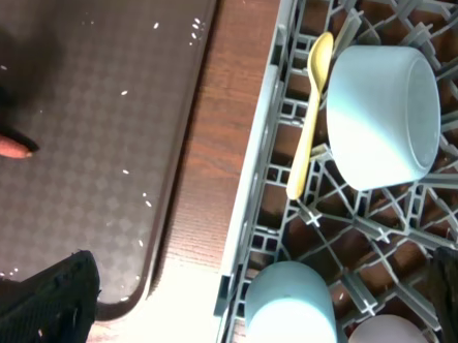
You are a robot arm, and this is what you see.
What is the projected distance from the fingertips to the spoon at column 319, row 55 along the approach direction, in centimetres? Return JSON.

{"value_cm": 25.4}

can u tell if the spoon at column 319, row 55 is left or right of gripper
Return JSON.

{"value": "right"}

